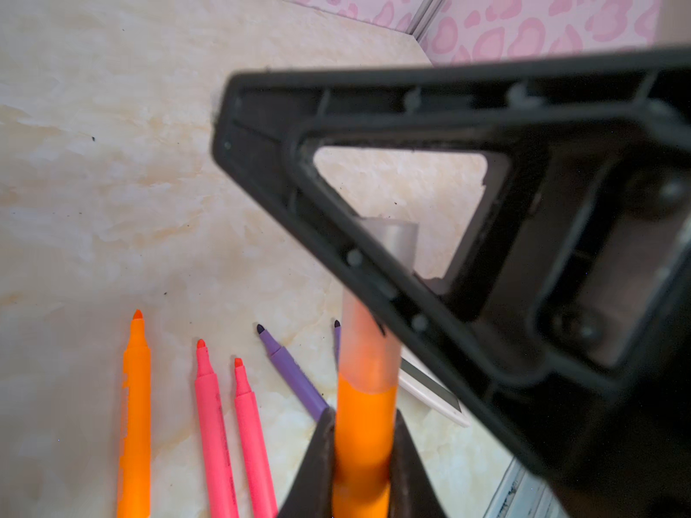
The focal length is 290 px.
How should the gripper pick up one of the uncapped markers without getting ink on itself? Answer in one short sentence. Grip it gently around the middle of the barrel, away from the exposed tip.
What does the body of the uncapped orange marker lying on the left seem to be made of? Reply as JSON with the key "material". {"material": "plastic"}
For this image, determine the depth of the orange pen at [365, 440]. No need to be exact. 7 centimeters
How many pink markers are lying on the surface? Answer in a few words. Two pink markers.
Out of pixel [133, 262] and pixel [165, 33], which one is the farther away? Pixel [165, 33]
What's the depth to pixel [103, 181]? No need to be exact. 25 centimeters
